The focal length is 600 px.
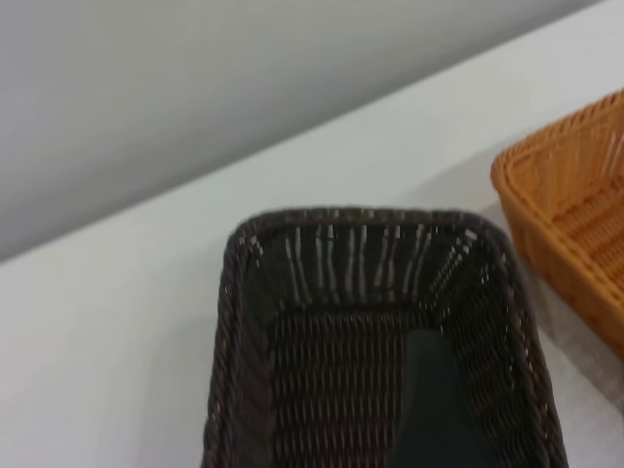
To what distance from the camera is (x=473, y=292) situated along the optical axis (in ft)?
1.46

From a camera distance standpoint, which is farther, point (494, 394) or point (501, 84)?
point (501, 84)

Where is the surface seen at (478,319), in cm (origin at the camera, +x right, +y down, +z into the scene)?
(11.6, 5.7, 43.5)

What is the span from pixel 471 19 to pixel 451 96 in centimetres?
13.4

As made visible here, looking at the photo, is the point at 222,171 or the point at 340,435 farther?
the point at 222,171

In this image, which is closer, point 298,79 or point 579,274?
point 579,274

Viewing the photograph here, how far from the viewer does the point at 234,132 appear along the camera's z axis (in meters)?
0.67

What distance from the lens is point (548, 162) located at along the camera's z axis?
519 mm

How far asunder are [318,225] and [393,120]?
0.27m

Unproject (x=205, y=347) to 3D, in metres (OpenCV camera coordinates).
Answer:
(-0.093, 0.087, 0.491)

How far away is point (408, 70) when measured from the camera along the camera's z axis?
0.75 meters

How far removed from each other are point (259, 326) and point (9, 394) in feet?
0.67

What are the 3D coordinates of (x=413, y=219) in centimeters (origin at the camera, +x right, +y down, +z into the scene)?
(7.1, -1.6, 44.1)

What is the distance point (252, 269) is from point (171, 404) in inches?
5.01

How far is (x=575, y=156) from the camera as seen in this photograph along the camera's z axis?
0.54 metres

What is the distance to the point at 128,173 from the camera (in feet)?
2.09

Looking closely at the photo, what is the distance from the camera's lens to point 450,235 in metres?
0.45

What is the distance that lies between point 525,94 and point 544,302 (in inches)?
11.05

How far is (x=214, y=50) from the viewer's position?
58.5 cm

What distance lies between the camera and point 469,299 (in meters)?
0.45

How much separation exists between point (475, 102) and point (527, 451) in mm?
427
